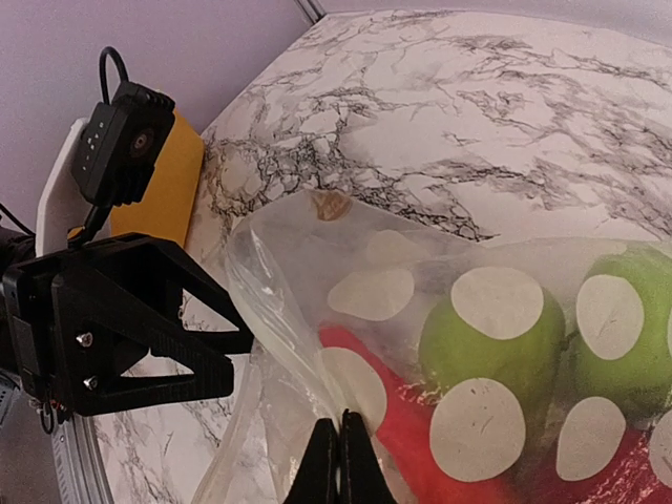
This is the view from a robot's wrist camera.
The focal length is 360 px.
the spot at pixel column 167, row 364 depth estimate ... 32.3 cm
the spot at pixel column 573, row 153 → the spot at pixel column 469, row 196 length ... 8.8 cm
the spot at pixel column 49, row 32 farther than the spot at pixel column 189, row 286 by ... 21.7 cm
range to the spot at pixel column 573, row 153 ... 21.4 cm
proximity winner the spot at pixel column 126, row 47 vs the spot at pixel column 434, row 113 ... The spot at pixel column 434, row 113
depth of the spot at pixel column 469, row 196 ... 24.6 cm
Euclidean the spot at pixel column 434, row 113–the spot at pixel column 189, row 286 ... 25.7 cm
